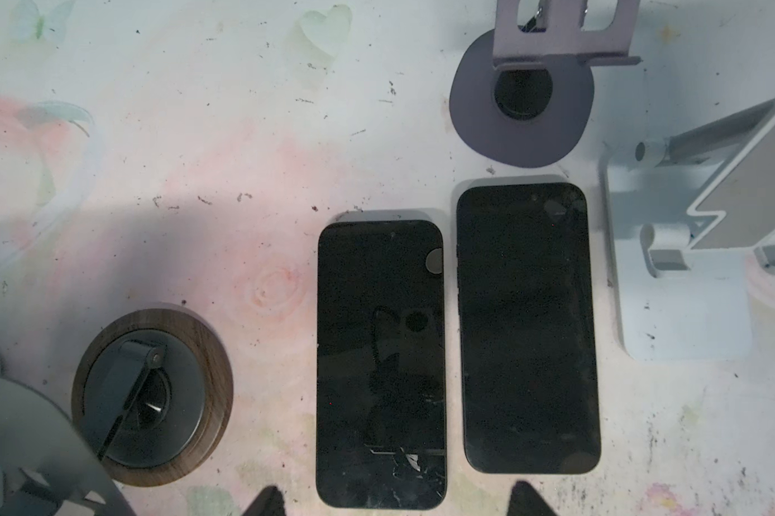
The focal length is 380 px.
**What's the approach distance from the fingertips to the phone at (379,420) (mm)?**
93 mm.

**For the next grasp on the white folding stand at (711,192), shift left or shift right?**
The white folding stand at (711,192)? right.

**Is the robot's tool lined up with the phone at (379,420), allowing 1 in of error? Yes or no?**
no

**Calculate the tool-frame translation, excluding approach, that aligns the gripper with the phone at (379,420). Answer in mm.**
In the end effector's frame, pointing the fingers straight at the phone at (379,420) calls for a shift of 5 mm left and 68 mm down.

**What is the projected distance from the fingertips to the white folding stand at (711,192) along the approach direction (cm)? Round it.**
Looks like 8 cm.

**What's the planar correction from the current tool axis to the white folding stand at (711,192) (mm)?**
It's 124 mm right and 53 mm up in the gripper's frame.

